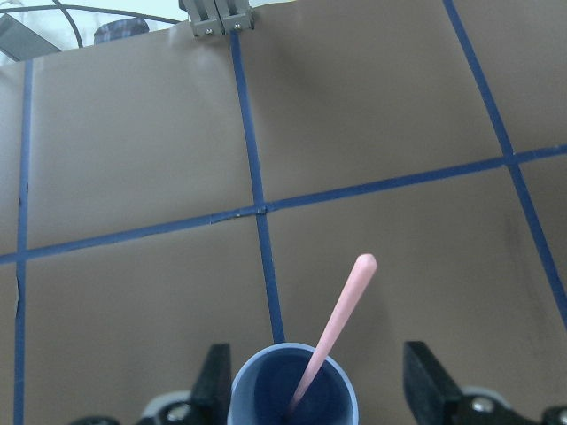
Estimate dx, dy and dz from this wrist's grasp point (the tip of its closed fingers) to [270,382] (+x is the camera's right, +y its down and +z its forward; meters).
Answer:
(-0.024, 0.083, 0.181)

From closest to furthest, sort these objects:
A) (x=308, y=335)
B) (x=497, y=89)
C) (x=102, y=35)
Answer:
(x=308, y=335)
(x=497, y=89)
(x=102, y=35)

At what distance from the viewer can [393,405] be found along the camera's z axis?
33.6 centimetres

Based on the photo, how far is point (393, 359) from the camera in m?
0.35

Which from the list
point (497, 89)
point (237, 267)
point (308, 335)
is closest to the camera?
point (308, 335)

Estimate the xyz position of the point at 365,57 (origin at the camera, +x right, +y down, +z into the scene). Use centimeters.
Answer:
(8.5, -16.6, 44.0)

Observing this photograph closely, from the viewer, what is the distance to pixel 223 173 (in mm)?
416

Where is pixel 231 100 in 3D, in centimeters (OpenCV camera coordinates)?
(-5.7, -12.0, 44.0)

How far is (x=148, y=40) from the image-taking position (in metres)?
0.48

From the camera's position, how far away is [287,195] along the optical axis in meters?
0.40

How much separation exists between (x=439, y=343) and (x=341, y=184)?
165 mm

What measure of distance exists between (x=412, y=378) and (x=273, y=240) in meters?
0.26

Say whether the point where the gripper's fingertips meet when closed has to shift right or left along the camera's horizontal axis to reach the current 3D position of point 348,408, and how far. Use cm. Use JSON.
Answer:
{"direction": "right", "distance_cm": 2.9}

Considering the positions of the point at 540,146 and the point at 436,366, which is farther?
the point at 540,146

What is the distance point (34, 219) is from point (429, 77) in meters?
0.43

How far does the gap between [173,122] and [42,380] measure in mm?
276

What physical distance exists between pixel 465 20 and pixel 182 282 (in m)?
0.40

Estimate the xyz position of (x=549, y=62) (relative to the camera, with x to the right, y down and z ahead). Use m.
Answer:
(0.268, -0.153, 0.416)

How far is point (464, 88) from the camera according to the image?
0.42 m

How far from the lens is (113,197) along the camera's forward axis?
0.42 meters

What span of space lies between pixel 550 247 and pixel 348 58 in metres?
0.27

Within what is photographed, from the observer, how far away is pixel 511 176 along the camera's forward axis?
15.12 inches

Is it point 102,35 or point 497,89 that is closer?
point 497,89

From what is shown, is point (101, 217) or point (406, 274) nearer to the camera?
point (406, 274)

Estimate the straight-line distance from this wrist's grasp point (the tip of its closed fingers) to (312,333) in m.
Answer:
0.21

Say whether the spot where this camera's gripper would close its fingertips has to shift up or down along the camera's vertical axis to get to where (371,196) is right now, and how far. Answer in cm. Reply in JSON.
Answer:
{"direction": "up", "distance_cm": 7.3}

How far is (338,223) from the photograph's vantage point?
387mm
